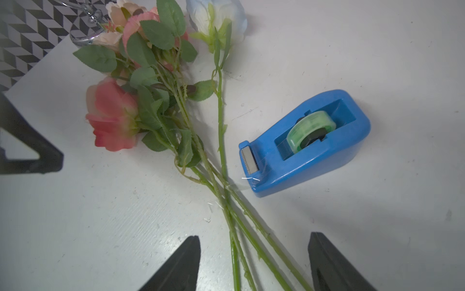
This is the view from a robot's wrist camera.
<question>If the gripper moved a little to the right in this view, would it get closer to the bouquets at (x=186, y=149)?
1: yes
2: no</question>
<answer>2</answer>
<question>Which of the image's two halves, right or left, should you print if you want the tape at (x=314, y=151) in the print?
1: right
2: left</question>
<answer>1</answer>
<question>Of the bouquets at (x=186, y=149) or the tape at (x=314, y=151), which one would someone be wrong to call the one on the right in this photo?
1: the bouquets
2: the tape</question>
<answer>1</answer>
